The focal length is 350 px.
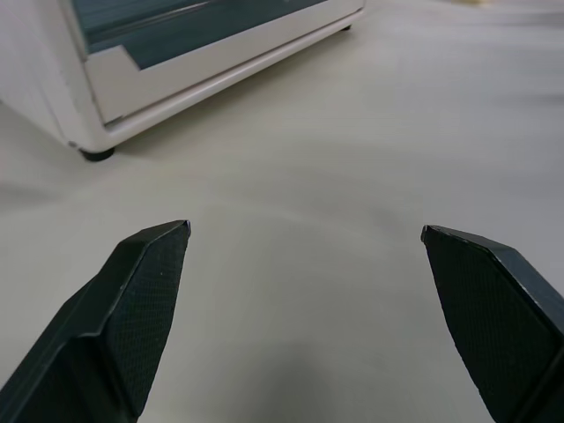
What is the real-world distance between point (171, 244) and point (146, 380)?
0.03 metres

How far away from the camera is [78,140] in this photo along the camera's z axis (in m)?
0.19

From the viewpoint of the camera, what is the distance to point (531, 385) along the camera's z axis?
0.06 m

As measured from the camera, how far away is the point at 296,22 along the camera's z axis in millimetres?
263

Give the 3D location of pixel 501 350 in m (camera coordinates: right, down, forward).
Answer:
(0.043, 0.027, 0.067)

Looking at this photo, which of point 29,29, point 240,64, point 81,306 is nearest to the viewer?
point 81,306

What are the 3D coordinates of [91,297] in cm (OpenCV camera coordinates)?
(-3.4, 1.5, 6.2)

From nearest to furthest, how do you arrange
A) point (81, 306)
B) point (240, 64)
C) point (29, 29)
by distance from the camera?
point (81, 306), point (29, 29), point (240, 64)

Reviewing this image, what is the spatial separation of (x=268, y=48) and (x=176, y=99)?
0.278 feet

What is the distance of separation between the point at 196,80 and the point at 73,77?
71 millimetres

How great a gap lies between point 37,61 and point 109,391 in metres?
0.17

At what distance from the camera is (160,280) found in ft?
0.26

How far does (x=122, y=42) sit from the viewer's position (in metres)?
0.18

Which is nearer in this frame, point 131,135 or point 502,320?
point 502,320

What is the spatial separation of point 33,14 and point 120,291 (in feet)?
0.47

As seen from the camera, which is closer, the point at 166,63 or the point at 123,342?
the point at 123,342

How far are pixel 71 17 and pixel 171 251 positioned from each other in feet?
0.42

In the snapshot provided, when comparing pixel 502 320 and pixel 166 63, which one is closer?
pixel 502 320

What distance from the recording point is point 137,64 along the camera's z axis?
0.603ft

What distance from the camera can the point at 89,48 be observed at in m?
0.16

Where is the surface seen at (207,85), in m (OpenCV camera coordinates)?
(-0.047, -0.081, 0.222)

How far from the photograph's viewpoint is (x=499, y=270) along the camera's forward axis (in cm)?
6.9

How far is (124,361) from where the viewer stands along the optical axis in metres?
0.06
